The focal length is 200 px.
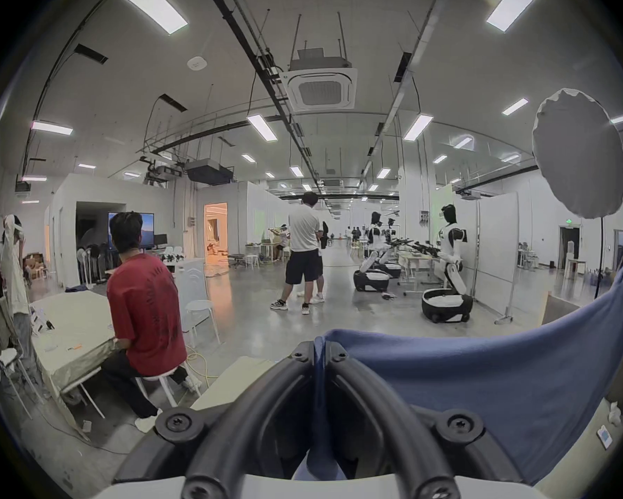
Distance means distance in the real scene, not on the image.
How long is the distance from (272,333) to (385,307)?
1.789 meters

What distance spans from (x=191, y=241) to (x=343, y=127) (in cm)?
711.1

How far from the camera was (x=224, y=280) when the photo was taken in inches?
190.81

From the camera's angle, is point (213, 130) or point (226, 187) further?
point (226, 187)

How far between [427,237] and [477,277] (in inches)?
115.35

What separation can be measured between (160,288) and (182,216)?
6.924 m

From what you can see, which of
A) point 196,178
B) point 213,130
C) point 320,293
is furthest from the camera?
point 196,178

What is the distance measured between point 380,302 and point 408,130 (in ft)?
12.181

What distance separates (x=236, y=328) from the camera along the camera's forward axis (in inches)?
89.55

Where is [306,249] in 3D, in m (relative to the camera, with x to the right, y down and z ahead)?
(-0.070, 0.002, 2.626)

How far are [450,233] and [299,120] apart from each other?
6365 millimetres

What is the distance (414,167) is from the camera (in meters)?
5.410

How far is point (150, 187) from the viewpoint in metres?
5.218

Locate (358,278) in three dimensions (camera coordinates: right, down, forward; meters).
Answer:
(0.923, 0.570, 3.790)

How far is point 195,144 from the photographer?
610.8 cm

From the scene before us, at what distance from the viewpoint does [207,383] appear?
1.219 metres

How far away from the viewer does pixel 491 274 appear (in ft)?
7.365

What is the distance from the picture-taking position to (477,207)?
2.583m

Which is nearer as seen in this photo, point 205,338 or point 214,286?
point 205,338

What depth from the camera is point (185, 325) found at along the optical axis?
197.0 centimetres

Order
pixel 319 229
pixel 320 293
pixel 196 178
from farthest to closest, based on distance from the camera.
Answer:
pixel 196 178 → pixel 320 293 → pixel 319 229

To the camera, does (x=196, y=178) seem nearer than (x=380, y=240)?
No

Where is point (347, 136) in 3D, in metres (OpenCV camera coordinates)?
(1.361, -4.430, 6.921)
